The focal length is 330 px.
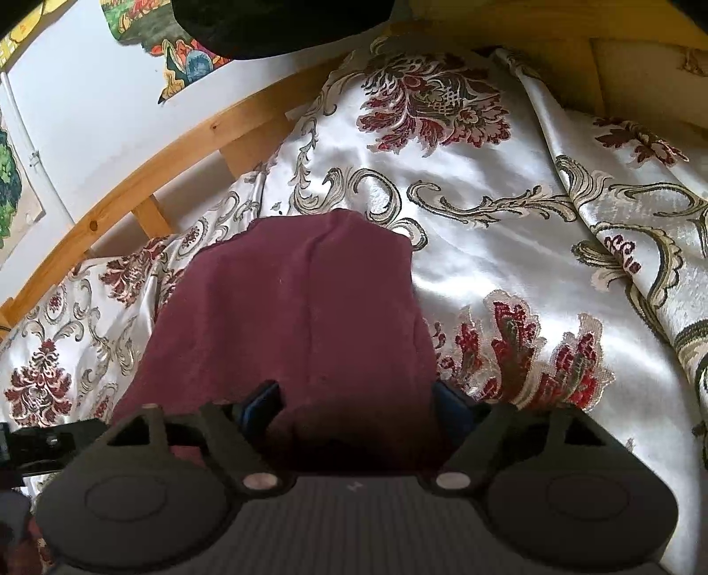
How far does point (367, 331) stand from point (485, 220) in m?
0.119

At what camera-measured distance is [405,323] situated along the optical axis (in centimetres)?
15.5

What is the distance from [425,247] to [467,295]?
5.7 cm

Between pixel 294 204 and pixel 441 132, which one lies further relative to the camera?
pixel 294 204

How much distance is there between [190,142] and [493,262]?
0.504 metres

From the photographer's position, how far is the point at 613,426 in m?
0.081

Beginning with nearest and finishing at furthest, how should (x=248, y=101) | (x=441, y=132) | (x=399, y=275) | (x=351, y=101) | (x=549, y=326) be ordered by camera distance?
(x=549, y=326)
(x=399, y=275)
(x=441, y=132)
(x=351, y=101)
(x=248, y=101)

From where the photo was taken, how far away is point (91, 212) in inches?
17.28

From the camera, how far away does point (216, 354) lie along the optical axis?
171mm

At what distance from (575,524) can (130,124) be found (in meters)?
0.721

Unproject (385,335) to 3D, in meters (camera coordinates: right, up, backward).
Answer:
(0.012, -0.012, -0.147)

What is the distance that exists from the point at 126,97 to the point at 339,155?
48.8 centimetres

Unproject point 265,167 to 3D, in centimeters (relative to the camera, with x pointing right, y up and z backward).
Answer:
(-13.3, 20.1, -42.4)

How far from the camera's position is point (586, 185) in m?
0.165

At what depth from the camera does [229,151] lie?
46.6 centimetres

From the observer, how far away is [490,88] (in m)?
0.251

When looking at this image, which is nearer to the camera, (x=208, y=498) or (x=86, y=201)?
(x=208, y=498)

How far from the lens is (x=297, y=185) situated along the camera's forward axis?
0.350 meters

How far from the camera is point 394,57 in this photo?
0.300m

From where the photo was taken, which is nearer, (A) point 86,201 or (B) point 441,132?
(B) point 441,132

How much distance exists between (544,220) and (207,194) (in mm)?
533

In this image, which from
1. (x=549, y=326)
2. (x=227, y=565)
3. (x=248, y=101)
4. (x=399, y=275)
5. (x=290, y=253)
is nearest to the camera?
(x=227, y=565)

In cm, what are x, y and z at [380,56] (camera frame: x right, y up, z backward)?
(2.6, 30.5, -31.2)
